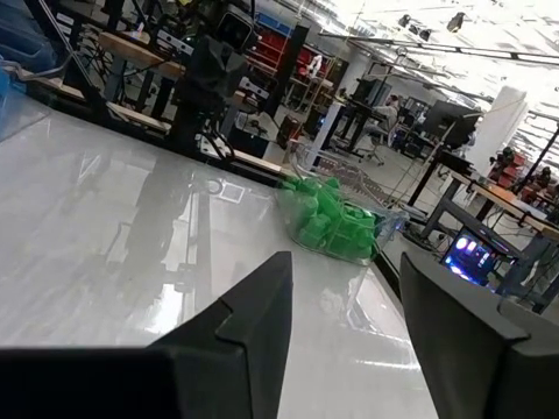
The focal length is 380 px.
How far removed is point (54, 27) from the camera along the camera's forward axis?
606 millimetres

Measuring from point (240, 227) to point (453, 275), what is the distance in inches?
18.68

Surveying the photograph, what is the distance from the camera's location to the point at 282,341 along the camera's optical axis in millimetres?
86

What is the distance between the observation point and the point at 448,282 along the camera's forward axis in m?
0.080

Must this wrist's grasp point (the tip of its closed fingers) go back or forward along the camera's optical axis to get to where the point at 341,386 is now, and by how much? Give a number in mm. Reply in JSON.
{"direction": "forward", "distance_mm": 232}

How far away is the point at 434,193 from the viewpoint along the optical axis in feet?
14.469

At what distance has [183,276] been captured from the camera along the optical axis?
39.2cm

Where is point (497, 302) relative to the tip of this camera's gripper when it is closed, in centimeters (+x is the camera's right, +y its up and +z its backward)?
(2.4, 0.1, 3.8)

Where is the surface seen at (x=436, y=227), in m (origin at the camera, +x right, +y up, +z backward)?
(1.679, -0.193, -3.932)

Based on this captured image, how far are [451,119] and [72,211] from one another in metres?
3.965

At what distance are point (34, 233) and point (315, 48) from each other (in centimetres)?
520.8

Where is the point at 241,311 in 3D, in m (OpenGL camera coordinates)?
(-0.007, -0.019, -0.070)

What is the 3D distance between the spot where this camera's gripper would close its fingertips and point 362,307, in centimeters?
40.2

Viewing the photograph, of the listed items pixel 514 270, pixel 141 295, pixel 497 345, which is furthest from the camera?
pixel 514 270

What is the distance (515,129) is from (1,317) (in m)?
4.572

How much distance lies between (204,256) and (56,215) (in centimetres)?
15.4

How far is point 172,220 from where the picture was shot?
1.598 ft

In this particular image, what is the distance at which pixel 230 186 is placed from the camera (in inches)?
26.86

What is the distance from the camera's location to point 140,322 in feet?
1.029

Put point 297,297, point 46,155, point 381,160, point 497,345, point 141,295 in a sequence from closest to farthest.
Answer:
point 497,345
point 141,295
point 297,297
point 46,155
point 381,160

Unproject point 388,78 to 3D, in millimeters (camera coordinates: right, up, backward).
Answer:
(1467, 1761, -4988)

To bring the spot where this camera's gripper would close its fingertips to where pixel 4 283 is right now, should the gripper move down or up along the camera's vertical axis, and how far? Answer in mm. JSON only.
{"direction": "down", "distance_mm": 36}

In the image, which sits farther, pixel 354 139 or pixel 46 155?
pixel 354 139

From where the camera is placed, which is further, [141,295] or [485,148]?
[485,148]

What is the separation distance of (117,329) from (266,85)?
0.420 meters

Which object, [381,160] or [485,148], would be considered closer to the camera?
[485,148]

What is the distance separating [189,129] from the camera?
71.7 centimetres
